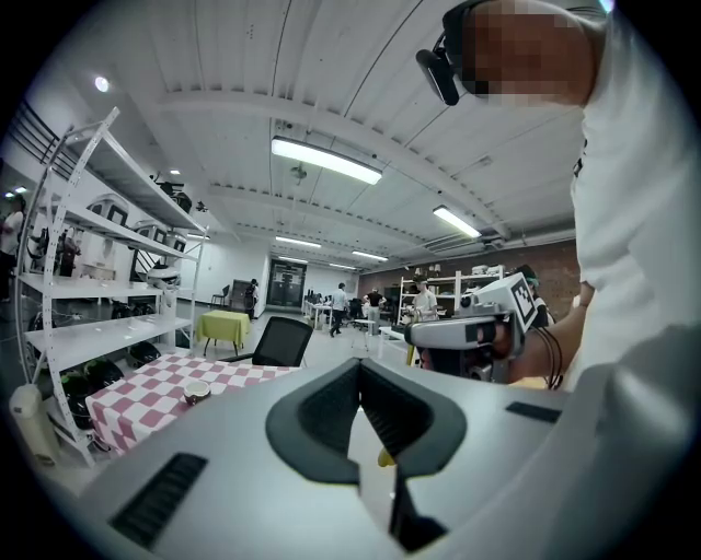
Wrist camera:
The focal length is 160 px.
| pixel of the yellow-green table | (223, 326) |
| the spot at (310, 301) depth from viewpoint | 4.9 m |
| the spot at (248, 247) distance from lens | 4.7 m |
